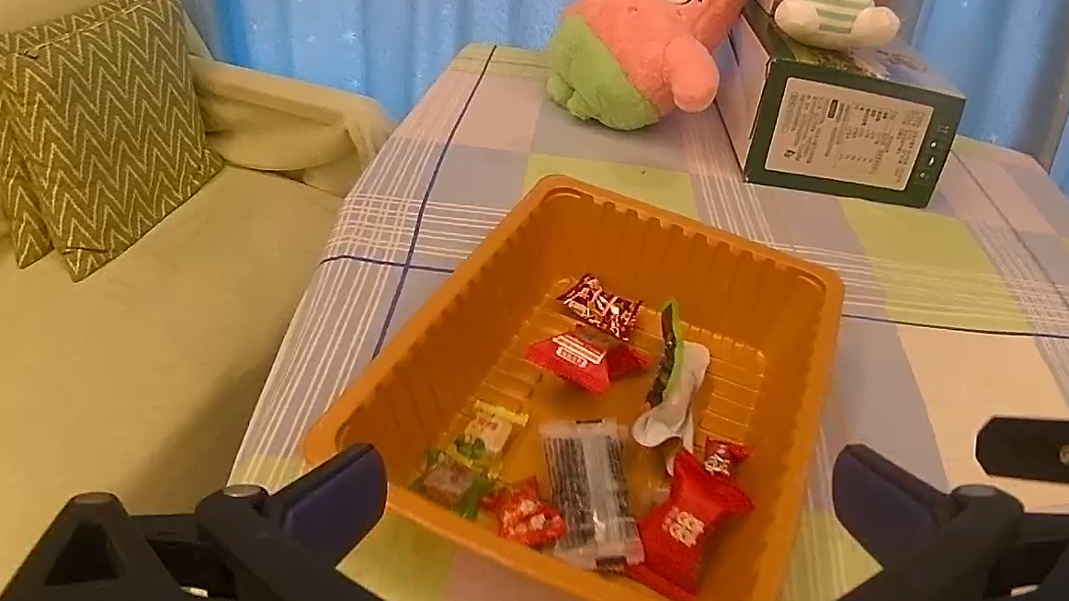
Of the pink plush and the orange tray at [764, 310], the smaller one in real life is the pink plush.
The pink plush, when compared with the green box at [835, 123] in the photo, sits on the left.
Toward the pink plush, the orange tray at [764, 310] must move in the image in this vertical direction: up.
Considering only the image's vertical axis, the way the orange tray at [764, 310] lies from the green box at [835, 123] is down.
